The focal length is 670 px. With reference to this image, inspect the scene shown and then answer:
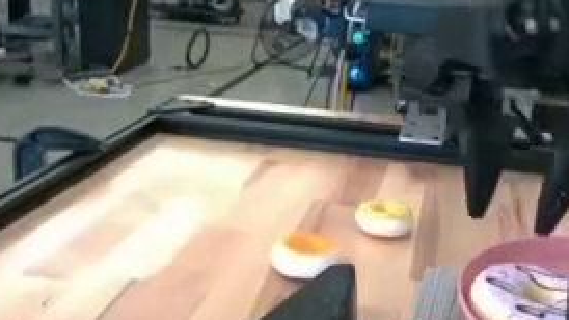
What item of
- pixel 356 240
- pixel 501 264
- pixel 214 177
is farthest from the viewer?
pixel 214 177

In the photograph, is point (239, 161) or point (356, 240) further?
point (239, 161)

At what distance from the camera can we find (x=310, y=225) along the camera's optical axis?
22.67 inches

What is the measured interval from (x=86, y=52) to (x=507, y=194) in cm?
388.2

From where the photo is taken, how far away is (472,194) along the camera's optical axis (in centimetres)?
42.4

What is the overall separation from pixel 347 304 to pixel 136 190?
1.881ft

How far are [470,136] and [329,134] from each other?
14.72 inches

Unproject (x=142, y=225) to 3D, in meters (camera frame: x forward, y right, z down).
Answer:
(0.573, -0.111, 0.054)

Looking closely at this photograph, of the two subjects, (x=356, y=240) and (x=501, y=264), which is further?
(x=356, y=240)

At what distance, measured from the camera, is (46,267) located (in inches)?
19.95

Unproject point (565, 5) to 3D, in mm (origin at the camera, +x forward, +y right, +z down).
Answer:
(346, 152, -85)

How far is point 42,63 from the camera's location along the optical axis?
4.383m

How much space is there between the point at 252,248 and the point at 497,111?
0.724 ft

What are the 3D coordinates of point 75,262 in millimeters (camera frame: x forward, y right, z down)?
(514, -146, 74)

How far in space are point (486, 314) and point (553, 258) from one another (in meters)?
0.120

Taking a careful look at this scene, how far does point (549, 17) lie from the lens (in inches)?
13.56

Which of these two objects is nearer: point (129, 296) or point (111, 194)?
point (129, 296)

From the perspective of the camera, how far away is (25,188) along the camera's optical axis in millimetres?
606

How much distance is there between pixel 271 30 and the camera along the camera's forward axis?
4799 millimetres

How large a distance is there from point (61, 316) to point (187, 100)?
0.482m

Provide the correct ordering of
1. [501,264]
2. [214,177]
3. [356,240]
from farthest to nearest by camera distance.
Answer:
[214,177]
[356,240]
[501,264]

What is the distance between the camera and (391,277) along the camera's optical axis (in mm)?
491

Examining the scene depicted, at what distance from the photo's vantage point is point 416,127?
779 mm
